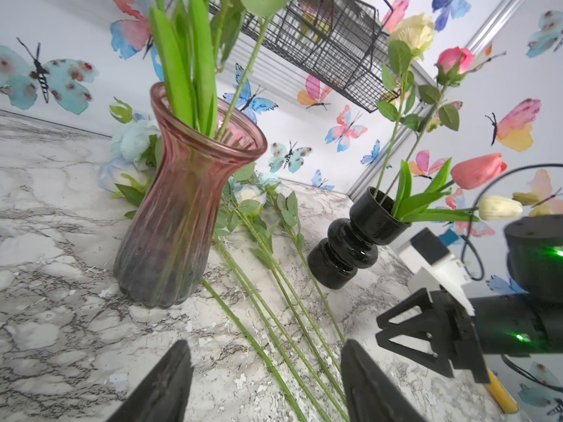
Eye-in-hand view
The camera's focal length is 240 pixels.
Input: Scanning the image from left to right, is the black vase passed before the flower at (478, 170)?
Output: yes
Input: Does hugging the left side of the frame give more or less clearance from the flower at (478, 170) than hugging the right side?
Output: more
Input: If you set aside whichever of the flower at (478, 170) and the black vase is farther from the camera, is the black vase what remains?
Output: no
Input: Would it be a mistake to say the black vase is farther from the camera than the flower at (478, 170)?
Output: no
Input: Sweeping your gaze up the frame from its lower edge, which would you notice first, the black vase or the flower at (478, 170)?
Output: the black vase
